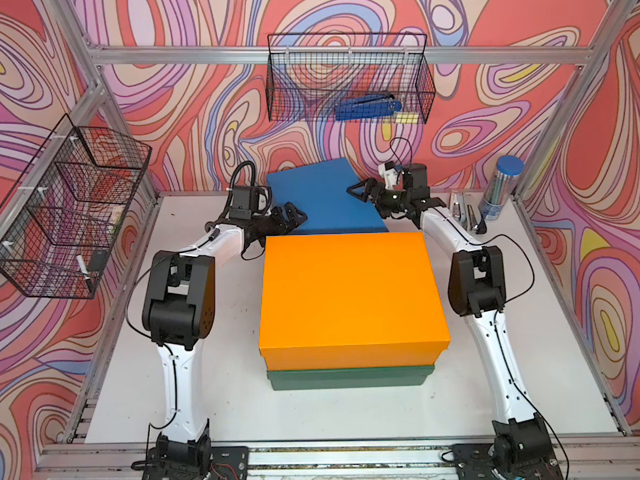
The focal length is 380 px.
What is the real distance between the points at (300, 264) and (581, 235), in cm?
73.1
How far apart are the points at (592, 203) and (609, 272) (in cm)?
17.5
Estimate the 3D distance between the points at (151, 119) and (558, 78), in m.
1.077
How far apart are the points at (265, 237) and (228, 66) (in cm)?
44.1
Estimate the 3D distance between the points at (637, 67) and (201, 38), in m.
0.956
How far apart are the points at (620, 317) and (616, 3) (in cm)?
68.0
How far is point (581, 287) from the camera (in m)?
0.976
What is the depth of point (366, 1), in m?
0.853
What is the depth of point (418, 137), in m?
1.119
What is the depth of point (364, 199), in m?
1.014
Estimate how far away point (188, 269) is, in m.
0.608
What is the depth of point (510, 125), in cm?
109.3
